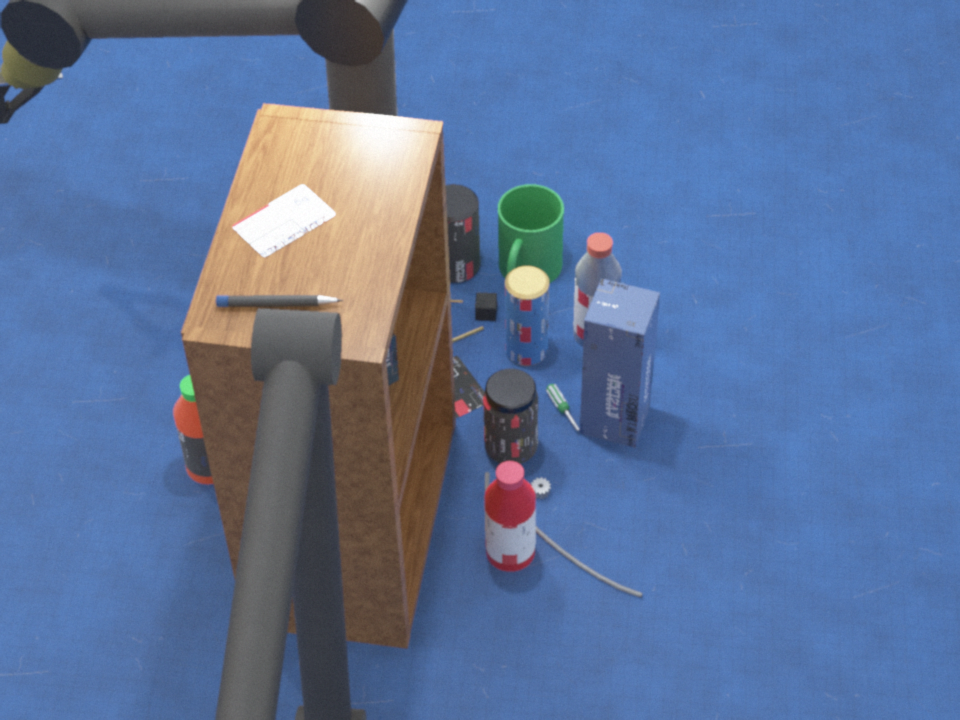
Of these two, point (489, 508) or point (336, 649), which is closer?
point (336, 649)

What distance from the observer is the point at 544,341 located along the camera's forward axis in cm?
229.3

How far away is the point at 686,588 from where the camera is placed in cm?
210.8

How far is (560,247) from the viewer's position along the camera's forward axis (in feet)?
7.796

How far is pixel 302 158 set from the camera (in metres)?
1.844

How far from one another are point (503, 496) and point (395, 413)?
172mm

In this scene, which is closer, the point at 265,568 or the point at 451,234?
the point at 265,568

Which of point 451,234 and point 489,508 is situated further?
point 451,234

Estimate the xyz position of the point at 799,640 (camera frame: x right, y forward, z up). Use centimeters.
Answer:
(35.5, 206.2, -31.1)

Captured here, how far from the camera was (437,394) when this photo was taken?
2.195m

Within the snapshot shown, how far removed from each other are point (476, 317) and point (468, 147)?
31.6 centimetres

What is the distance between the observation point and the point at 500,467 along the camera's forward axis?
6.656 ft

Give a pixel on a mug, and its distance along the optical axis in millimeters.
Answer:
(530,230), 2320 millimeters

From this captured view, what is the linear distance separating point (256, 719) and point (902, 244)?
1.326 meters

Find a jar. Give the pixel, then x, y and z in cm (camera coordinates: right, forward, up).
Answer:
(510, 416), at (3.5, 214.4, -6.5)

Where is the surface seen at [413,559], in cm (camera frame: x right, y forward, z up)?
(-7.6, 211.9, -22.8)

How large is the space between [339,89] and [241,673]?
0.826 metres

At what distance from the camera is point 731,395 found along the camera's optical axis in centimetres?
228.3

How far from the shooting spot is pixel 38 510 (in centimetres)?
219.1
